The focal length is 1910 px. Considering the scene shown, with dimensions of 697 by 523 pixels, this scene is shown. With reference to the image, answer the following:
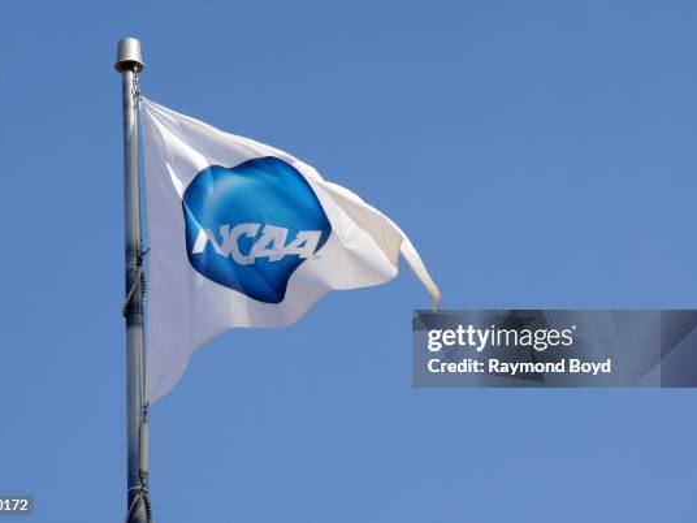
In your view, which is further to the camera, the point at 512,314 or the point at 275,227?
the point at 512,314

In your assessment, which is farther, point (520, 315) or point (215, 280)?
point (520, 315)

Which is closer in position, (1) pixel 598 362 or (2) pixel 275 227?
(2) pixel 275 227

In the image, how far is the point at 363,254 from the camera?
77.4 feet

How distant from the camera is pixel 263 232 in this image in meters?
23.4

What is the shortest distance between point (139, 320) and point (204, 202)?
2390 millimetres

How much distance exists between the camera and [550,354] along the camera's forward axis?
1270 inches

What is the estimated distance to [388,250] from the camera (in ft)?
77.9

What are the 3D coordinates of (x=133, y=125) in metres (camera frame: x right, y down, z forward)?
(-2.53, -1.60, 22.43)

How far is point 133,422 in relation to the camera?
21.1 m

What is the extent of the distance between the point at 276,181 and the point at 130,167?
94.2 inches

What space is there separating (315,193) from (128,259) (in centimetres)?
311

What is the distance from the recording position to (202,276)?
75.4ft

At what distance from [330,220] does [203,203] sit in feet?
5.31

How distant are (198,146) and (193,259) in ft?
5.27

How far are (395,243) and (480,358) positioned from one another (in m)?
7.99

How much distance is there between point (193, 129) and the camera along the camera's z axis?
23.8m

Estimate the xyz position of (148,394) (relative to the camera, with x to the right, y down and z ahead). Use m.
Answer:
(-2.26, 1.51, 21.55)

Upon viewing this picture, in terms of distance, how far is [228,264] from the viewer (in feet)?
75.5

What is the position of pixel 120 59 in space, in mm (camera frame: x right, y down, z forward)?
(-2704, -2396, 22599)

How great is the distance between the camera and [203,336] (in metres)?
22.7
